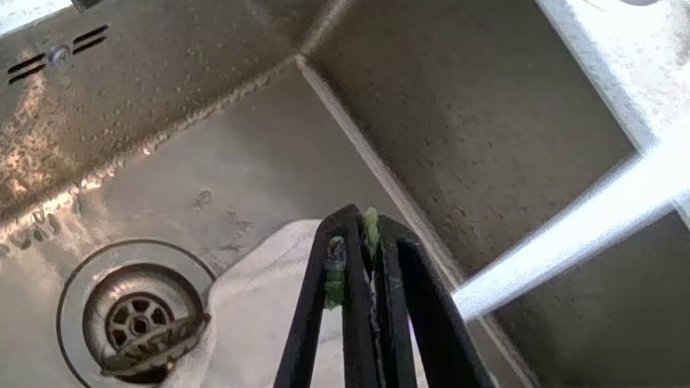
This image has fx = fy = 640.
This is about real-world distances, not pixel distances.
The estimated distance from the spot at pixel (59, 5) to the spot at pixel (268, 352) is 12.7 inches.
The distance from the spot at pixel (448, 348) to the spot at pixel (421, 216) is 20.6 inches.
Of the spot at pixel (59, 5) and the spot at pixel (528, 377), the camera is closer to the spot at pixel (59, 5).
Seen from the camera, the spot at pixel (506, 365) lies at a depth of 23.8 inches.
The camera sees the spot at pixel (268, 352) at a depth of 20.0 inches.
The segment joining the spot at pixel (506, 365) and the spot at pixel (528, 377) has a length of 0.9 inches.
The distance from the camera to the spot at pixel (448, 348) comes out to 3.9 inches.
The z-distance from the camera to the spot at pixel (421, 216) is 24.4 inches.
